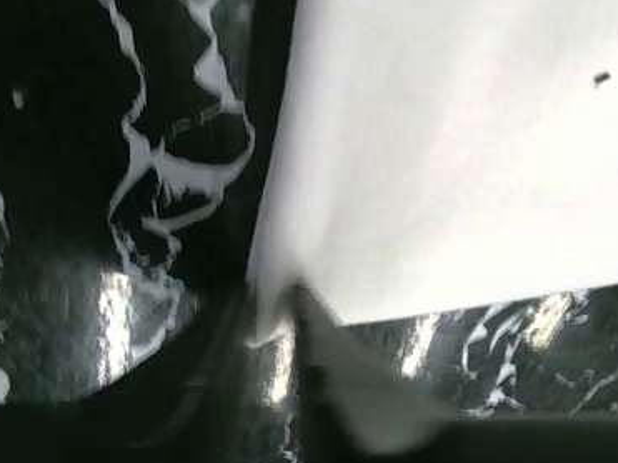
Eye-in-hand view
Identify the one closer to the camera: the spot at 472,240 or the spot at 49,400.
A: the spot at 49,400 B: the spot at 472,240

A: the spot at 49,400

Identify the one closer to the camera: the spot at 573,378 or the white cloth at 537,59.
A: the white cloth at 537,59 B: the spot at 573,378

A: the white cloth at 537,59

Identify the one closer to the camera: the spot at 582,172 or the spot at 24,275.
A: the spot at 24,275 B: the spot at 582,172

A: the spot at 24,275

